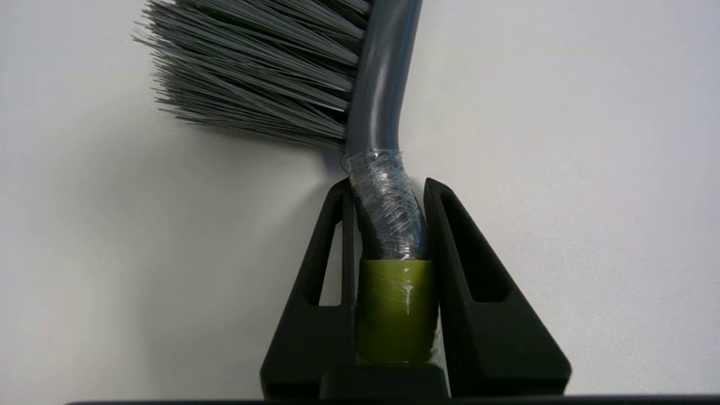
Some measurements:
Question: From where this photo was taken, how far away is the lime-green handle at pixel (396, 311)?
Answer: 3.5in, roughly.

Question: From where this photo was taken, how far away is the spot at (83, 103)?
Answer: 5.4in, roughly.

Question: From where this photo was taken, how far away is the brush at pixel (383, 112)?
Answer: 3.8in, roughly.

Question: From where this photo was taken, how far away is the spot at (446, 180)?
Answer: 5.2in, roughly.

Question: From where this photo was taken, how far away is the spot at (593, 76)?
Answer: 5.7in, roughly.

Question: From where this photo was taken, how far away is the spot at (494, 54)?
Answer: 5.7in, roughly.

